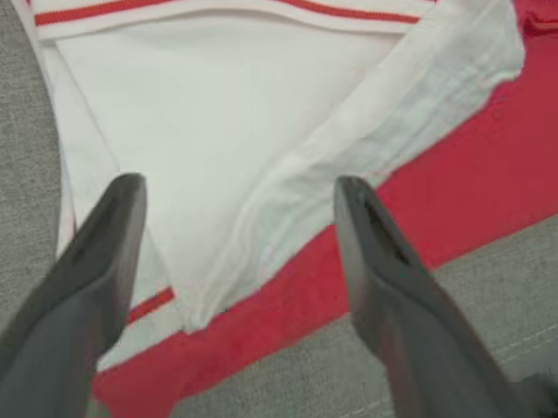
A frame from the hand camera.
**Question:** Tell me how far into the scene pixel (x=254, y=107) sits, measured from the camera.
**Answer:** About 17.6 cm.

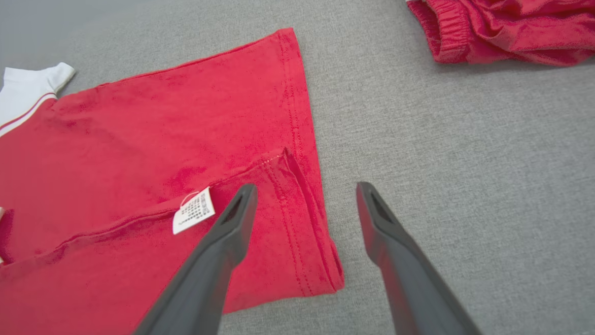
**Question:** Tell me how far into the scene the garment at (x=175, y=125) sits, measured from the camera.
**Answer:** About 22.4 cm.

